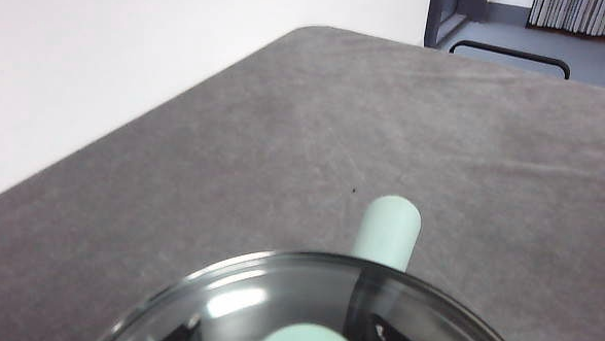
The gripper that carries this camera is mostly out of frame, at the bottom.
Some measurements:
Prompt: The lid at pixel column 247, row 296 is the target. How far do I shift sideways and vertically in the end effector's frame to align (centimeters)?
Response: Go 1.6 centimeters left and 3.0 centimeters down.

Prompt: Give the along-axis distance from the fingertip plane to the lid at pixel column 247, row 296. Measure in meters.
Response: Approximately 0.070 meters.

